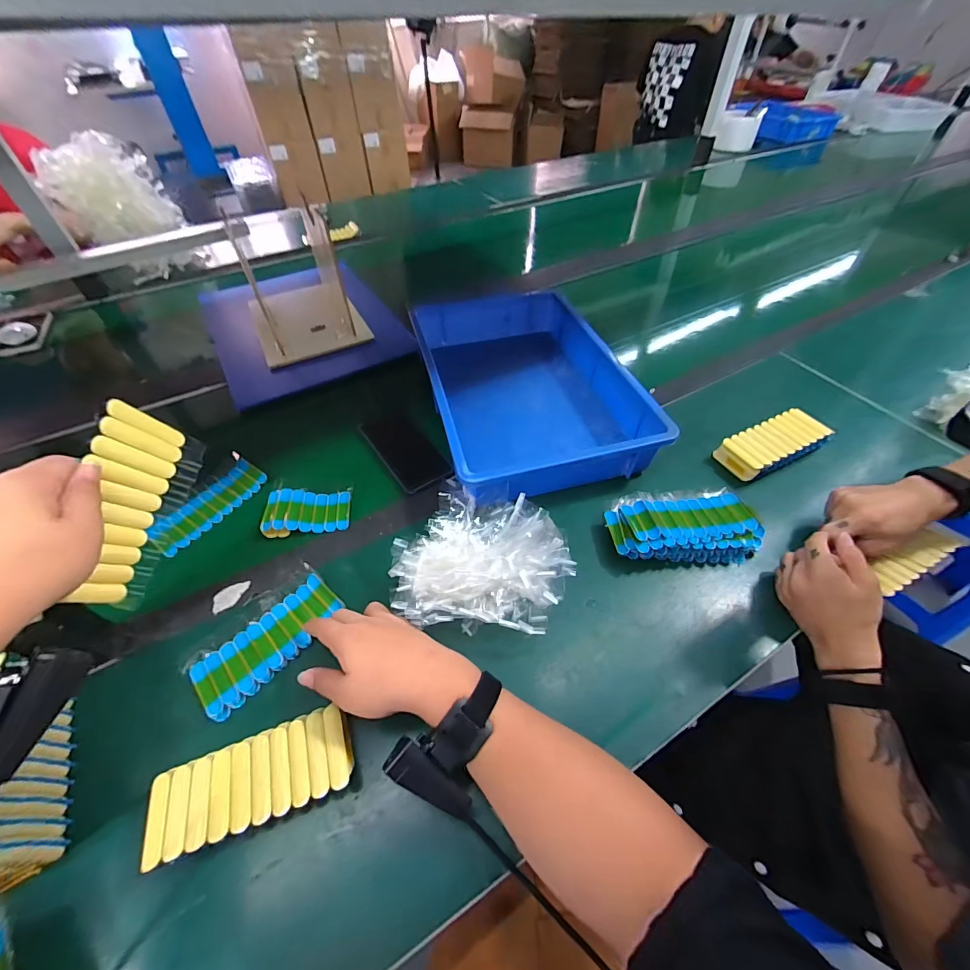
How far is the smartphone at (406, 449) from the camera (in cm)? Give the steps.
Opposite edges: (380, 417), (432, 485)
Physical span across the line of sight ≈ 12.6 cm
Apparent span = √((432 − 380)² + (485 − 417)²) = 86 px
Focal length ≈ 420 px
Depth = focal length × physical span / apparent span = 420 × 12.6 / 86 = 61.5 cm
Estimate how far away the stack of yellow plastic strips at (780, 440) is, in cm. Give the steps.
Opposite edges: (723, 468), (822, 423)
Physical span across the line of sight ≈ 15.9 cm
Apparent span = √((822 − 723)² + (468 − 423)²) = 109 px
Depth = focal length × physical span / apparent span = 420 × 15.9 / 109 = 61.3 cm
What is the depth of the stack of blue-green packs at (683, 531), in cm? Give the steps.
Opposite edges: (605, 527), (763, 527)
Physical span across the line of sight ≈ 19.5 cm
Apparent span = 763 − 605 = 158 px
Depth = focal length × physical span / apparent span = 420 × 19.5 / 158 = 51.8 cm
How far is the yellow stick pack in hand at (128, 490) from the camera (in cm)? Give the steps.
Opposite edges: (148, 413), (71, 603)
Physical span across the line of sight ≈ 16.7 cm
Apparent span = √((148 − 71)² + (603 − 413)²) = 205 px
Depth = focal length × physical span / apparent span = 420 × 16.7 / 205 = 34.2 cm
